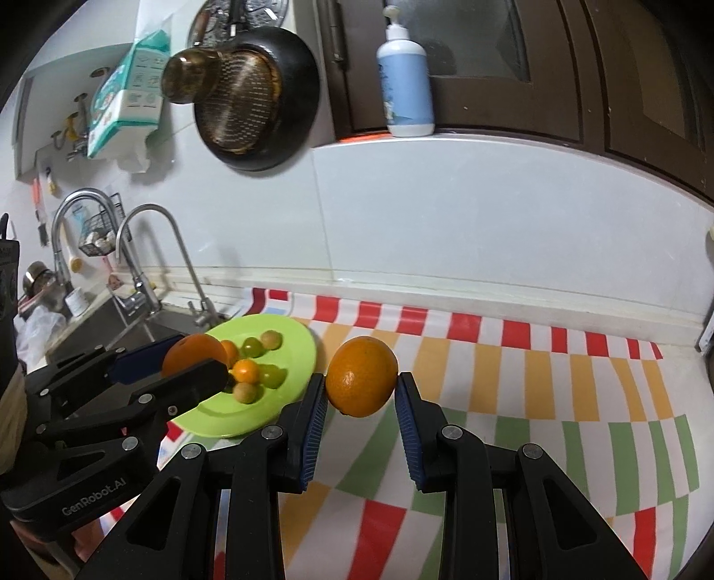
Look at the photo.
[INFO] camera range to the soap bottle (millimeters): 245
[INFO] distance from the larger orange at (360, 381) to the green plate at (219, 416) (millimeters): 254
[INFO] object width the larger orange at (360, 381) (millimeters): 29
